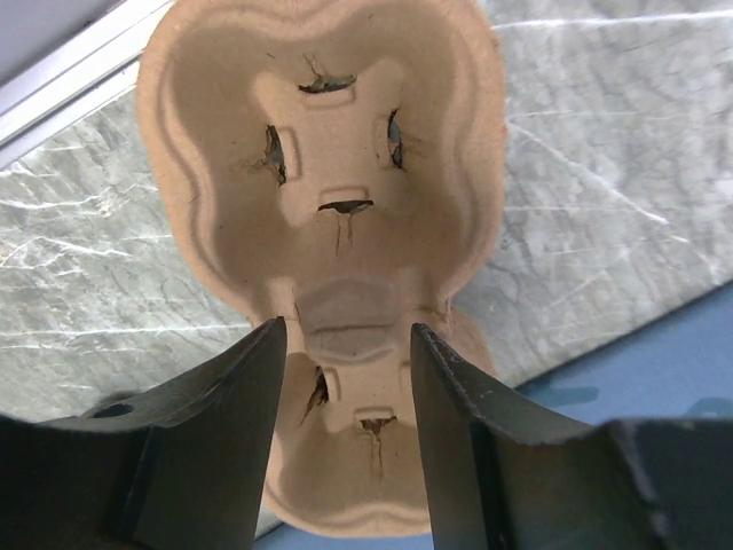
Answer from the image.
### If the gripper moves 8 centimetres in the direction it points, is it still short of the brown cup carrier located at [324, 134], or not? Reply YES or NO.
NO

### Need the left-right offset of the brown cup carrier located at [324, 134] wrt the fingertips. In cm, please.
Left by 0.9 centimetres

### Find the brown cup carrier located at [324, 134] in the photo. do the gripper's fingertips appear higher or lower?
Lower

